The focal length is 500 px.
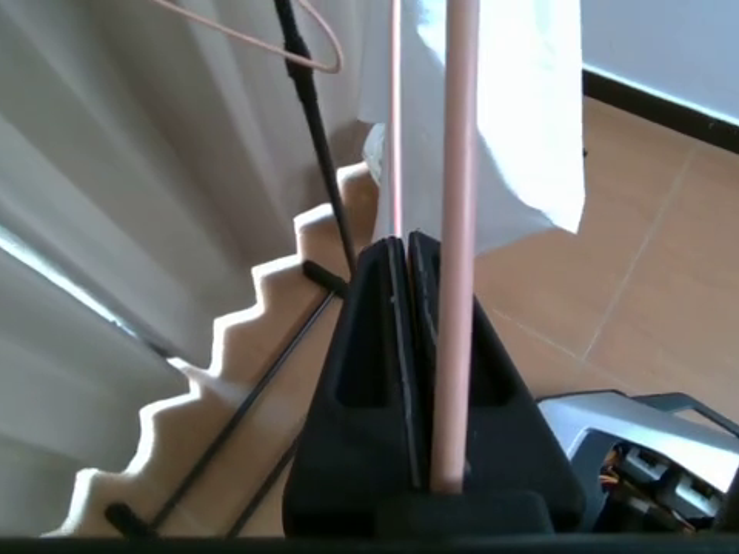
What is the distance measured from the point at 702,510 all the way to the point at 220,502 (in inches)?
39.48

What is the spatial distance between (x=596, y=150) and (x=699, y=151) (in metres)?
0.298

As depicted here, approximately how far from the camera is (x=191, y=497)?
1.199 metres

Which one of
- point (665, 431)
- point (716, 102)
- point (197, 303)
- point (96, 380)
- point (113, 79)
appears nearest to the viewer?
point (113, 79)

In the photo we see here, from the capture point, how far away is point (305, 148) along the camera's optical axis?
50.24 inches

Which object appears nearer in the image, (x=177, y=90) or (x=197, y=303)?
(x=177, y=90)

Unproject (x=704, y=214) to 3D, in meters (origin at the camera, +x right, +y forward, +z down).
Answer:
(0.941, 1.410, -0.176)

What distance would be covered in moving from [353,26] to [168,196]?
0.583 meters

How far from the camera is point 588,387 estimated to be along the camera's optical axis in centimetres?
122.8

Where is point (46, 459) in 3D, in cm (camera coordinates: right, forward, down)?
(-65.6, 100.7, 37.2)

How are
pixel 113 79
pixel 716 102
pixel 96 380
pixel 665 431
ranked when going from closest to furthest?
1. pixel 113 79
2. pixel 665 431
3. pixel 96 380
4. pixel 716 102

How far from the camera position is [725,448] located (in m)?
0.894

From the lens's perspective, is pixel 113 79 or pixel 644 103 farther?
pixel 644 103

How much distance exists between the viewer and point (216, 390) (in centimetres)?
132.0

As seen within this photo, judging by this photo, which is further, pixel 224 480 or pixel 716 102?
pixel 716 102

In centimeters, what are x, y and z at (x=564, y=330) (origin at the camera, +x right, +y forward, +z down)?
(50.1, 129.7, 13.7)

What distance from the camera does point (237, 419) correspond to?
4.153 feet

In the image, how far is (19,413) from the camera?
0.874 meters

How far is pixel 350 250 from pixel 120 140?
0.502 meters

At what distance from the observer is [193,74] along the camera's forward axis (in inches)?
32.93

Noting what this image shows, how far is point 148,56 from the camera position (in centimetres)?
77.4

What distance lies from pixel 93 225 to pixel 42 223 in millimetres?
103

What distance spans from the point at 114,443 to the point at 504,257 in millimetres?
1090
